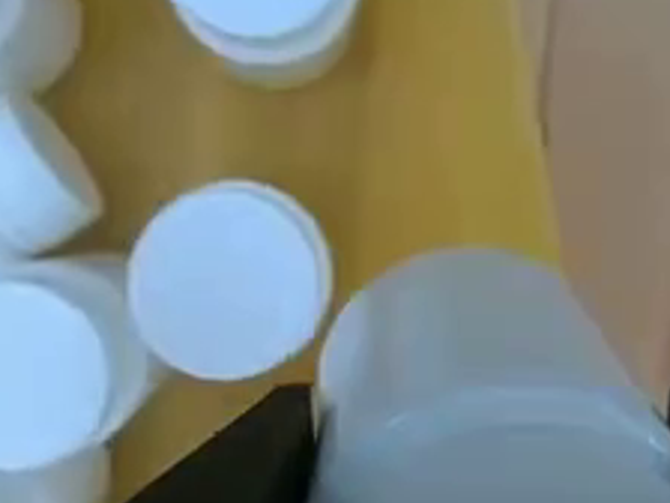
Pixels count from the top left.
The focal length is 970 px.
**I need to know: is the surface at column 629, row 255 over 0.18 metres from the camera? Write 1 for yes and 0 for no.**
1

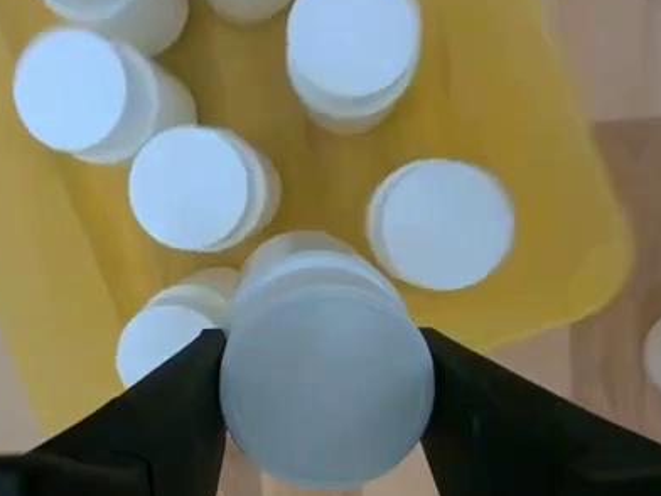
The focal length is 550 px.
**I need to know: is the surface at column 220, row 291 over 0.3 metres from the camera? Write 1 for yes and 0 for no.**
0

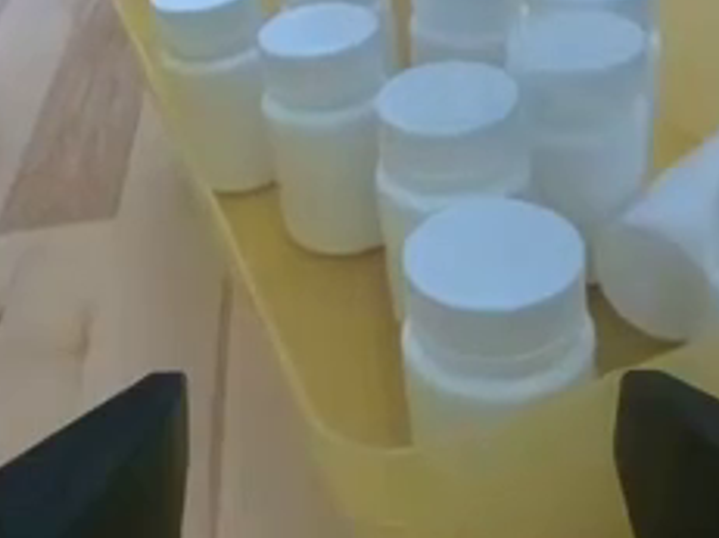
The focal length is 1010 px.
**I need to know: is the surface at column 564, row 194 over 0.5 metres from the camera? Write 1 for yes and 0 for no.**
0

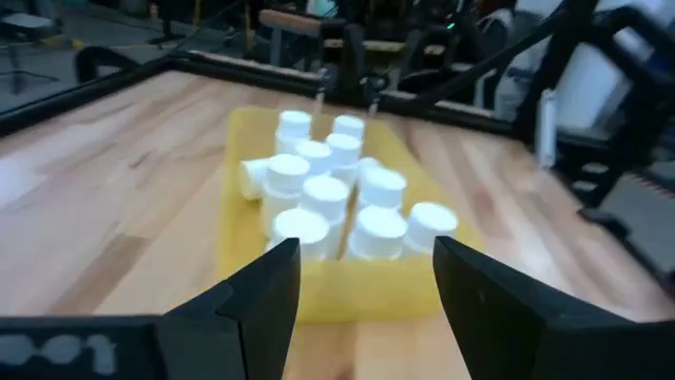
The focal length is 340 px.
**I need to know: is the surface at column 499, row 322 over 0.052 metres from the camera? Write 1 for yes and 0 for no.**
1

